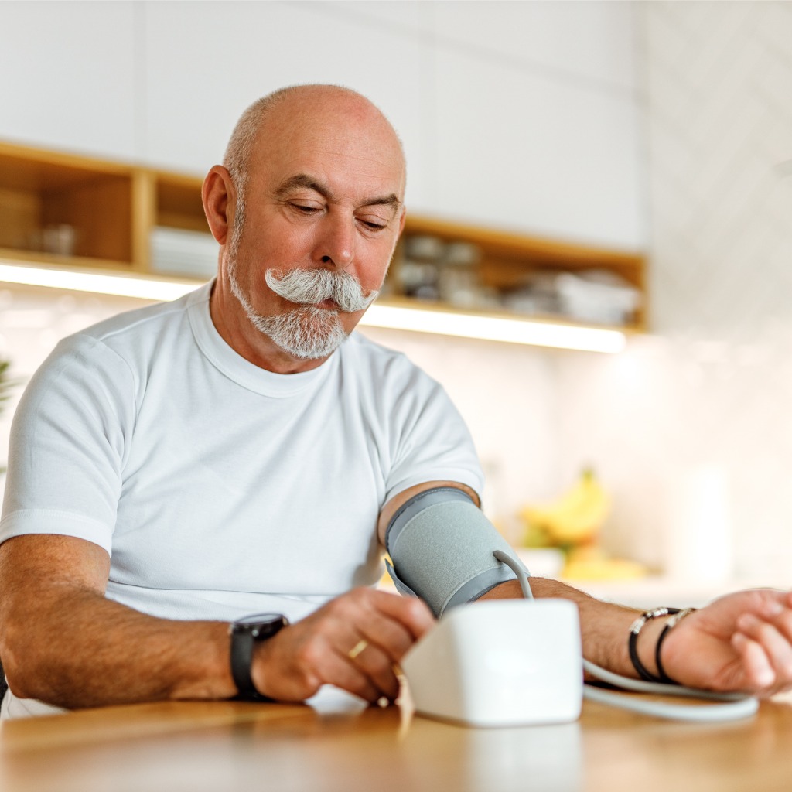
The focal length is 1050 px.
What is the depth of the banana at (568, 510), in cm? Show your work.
Endpoints: (526, 543), (606, 492)
Physical size: about 30.3 cm
Size in the image = sqrt((606 - 526)^2 + (543 - 492)^2) = 95 px
Depth = focal length * physical size / size in the image = 1050 * 30.3 / 95 = 334.9 cm
